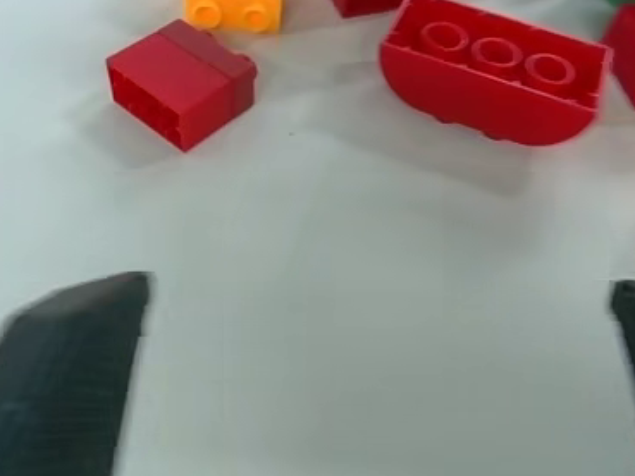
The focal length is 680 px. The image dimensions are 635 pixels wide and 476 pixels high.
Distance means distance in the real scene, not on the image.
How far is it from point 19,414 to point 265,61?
7.28 inches

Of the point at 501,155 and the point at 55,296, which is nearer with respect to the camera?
the point at 55,296

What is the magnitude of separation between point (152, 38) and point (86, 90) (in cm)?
2.8

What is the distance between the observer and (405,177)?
0.202 m

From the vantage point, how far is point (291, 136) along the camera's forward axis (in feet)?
0.692

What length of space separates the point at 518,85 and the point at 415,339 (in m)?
0.084

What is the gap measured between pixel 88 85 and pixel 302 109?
6.9 centimetres

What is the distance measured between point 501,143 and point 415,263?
0.058m

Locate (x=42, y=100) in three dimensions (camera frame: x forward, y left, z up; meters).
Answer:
(0.215, 0.086, 0.043)

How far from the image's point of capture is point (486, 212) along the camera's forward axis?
0.196m

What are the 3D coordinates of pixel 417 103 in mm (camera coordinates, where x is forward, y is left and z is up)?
(209, -31, 41)

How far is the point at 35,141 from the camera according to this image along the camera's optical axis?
0.205m

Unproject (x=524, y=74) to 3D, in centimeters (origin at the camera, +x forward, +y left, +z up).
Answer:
(19.5, -6.0, 4.7)

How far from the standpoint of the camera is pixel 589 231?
0.636 ft

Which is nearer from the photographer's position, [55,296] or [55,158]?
[55,296]

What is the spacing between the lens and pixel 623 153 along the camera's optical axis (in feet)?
0.701

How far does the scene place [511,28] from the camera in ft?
0.660

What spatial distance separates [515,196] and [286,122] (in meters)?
0.074

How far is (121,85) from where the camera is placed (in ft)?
0.675

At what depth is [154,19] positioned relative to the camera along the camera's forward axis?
0.793 feet
